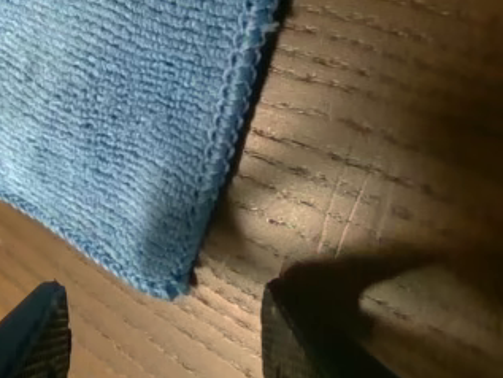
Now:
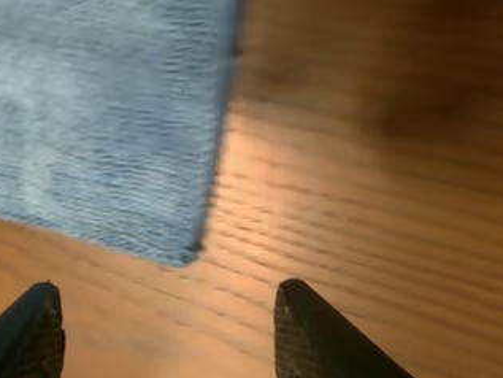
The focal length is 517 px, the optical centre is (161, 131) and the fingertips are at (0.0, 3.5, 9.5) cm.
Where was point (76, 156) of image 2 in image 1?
[63, 131]
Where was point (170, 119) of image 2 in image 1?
[177, 97]
